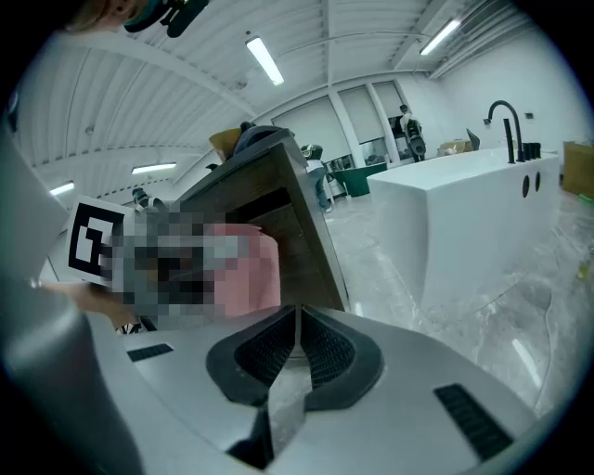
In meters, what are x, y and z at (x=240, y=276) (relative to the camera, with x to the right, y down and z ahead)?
(-0.071, 0.049, 0.164)

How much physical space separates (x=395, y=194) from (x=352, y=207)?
179.1cm

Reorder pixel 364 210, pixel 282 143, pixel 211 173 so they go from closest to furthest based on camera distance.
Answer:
pixel 282 143 < pixel 211 173 < pixel 364 210

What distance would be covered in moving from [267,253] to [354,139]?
3.847 meters

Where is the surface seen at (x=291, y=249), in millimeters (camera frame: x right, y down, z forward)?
(-9, 18, 217)

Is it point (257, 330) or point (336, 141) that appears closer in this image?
point (257, 330)

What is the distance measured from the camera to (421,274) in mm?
458

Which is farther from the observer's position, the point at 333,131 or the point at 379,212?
the point at 333,131

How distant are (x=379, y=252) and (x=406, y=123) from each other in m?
3.202

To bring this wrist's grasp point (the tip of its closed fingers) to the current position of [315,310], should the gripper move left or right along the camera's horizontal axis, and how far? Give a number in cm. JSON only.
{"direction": "right", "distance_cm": 2.0}

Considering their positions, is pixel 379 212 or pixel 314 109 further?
pixel 314 109

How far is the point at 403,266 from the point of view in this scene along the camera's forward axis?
656 millimetres

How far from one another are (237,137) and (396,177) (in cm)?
69.8

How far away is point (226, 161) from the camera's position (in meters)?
0.167

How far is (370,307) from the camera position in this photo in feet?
2.146

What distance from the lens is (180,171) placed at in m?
3.377

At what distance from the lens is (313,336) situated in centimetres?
8.7

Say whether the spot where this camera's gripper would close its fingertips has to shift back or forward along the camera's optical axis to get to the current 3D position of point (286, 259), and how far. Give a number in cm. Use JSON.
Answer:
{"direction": "forward", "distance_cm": 11.9}

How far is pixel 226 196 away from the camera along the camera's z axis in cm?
19.2

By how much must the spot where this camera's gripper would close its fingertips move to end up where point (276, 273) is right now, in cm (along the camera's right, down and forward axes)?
(-2.3, -0.4, 8.1)

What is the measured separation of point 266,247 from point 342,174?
113.98 inches

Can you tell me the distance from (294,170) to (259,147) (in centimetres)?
5.4

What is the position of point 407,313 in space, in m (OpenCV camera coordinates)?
(0.530, 0.366, 0.528)

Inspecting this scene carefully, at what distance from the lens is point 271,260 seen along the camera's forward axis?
187mm

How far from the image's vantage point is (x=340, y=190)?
3.047m

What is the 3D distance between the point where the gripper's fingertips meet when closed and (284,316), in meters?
0.016

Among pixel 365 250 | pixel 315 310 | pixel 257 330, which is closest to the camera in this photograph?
pixel 257 330
